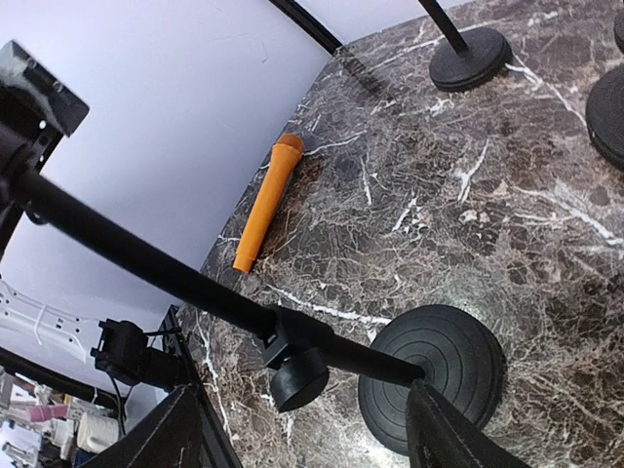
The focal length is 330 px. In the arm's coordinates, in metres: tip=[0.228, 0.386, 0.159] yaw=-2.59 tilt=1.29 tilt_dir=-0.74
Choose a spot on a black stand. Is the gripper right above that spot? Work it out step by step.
Black stand: pixel (471, 58)
Where the gripper would land: (469, 426)
Error right in the picture ≈ 0.143 m
Error up in the picture ≈ 0.332 m
Picture right, in the arm's axes = (cos(yaw), sin(yaw)) = (cos(-2.59), sin(-2.59)) = (-0.852, -0.524)
Picture up, in the arm's axes = (-sin(yaw), cos(yaw)) = (0.524, -0.852)
Move = error right · picture right + error up · picture up = 0.143 · (-0.852, -0.524) + 0.332 · (0.524, -0.852) = (0.052, -0.358) m
Target = tip + move = (0.228, 0.386) + (0.052, -0.358) = (0.280, 0.028) m
Length of the move = √(0.052² + (-0.358)²) = 0.362 m
Lined up (within 0.02 m)? 0.362 ≥ 0.02, so no
